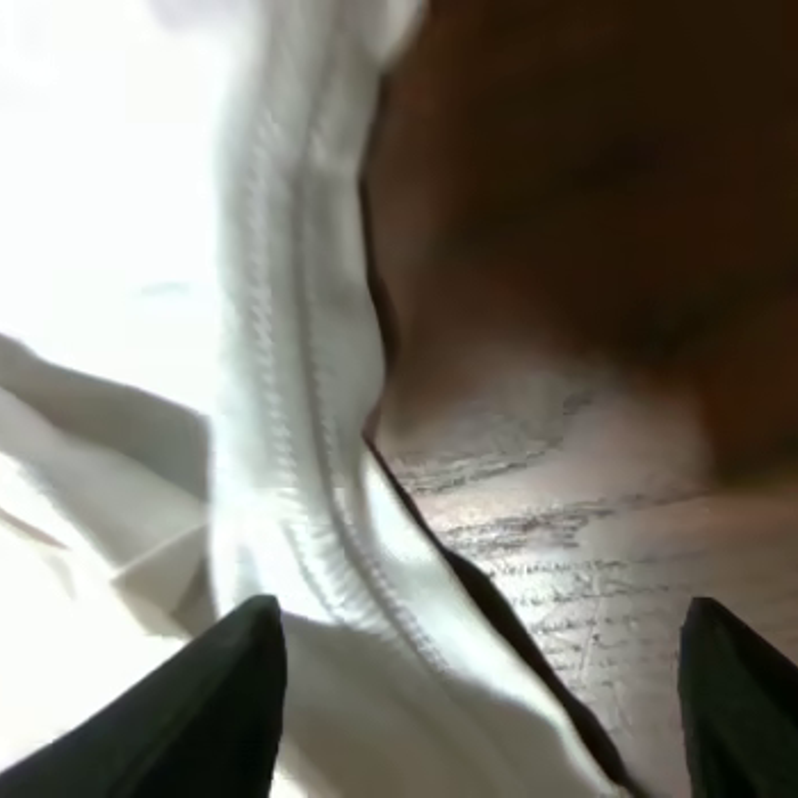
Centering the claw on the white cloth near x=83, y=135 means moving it 5.6 cm left and 6.0 cm up.
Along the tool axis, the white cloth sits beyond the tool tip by 3.5 cm.
